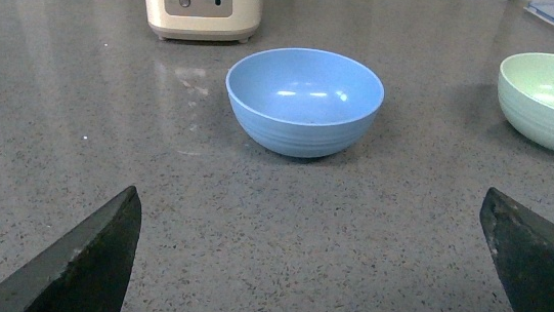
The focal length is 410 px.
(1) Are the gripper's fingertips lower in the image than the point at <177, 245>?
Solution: No.
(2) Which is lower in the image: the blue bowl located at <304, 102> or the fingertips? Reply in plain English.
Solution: In the image, the fingertips appear lower than the blue bowl located at <304, 102>.
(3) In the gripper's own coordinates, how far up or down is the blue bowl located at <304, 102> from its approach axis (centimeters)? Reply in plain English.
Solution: For the arm to point straight at the blue bowl located at <304, 102>, its up/down shift in gripper coordinates is 12.5 cm down.
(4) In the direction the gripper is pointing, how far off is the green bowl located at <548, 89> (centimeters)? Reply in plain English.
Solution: For the fingertips to be even with the green bowl located at <548, 89>, the arm must advance 30.5 cm.
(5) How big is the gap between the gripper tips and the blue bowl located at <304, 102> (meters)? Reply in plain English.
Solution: Measured from the fingertips, the blue bowl located at <304, 102> is 0.315 m away.
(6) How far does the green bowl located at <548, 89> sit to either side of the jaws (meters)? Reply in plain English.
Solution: Lining my fingers up with the green bowl located at <548, 89> takes a sideways move of 0.286 m right.
